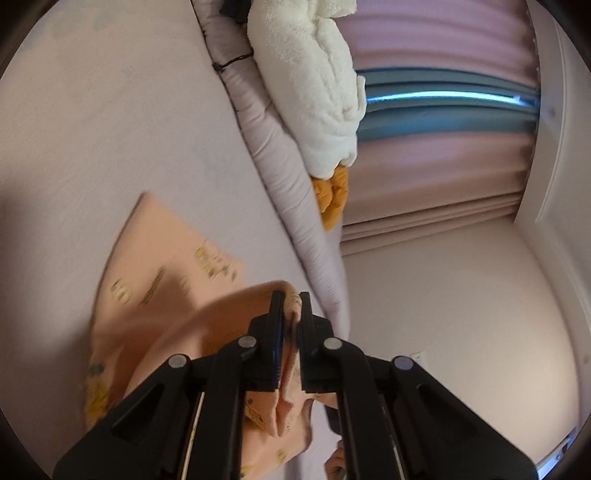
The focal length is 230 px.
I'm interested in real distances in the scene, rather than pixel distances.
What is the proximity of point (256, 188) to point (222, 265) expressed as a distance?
215 mm

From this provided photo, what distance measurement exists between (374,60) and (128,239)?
1356 millimetres

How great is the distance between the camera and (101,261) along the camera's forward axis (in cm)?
9.8

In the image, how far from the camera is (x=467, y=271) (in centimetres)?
135.4

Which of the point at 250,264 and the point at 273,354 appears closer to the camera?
the point at 273,354

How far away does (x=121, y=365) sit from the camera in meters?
0.09

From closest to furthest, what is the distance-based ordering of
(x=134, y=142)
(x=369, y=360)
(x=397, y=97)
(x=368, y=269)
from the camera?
(x=369, y=360) < (x=134, y=142) < (x=397, y=97) < (x=368, y=269)

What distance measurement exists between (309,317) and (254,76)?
16.67 inches

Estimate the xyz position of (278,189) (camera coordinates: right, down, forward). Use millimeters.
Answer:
(-37, -109, 459)

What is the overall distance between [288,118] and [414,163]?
1.19 m

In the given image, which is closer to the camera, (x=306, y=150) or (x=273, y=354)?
(x=273, y=354)

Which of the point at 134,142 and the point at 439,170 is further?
the point at 439,170

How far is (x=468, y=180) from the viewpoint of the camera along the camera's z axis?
4.129 ft

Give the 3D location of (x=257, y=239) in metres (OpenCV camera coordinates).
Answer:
(-0.063, -0.006, 0.365)

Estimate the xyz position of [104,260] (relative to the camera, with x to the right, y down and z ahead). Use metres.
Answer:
(-0.116, 0.011, 0.101)

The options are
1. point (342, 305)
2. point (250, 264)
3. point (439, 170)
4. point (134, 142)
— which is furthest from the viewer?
point (439, 170)

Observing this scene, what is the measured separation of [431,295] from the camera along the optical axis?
134.4 cm

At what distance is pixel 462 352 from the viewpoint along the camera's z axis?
3.323ft

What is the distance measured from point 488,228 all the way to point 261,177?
2077mm

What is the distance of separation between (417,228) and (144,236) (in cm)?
182.7

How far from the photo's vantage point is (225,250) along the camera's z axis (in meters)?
0.25

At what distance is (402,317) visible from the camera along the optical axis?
1313 millimetres

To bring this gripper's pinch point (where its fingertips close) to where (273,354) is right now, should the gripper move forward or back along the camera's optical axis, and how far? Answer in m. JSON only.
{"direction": "back", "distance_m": 0.056}

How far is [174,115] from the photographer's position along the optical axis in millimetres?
184

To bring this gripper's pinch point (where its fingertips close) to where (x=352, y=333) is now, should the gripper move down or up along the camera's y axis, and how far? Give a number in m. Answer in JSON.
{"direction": "down", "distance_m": 0.549}

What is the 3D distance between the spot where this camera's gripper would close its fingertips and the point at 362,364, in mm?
69

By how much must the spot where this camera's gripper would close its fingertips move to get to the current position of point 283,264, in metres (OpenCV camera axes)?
(-0.026, 0.012, 0.344)
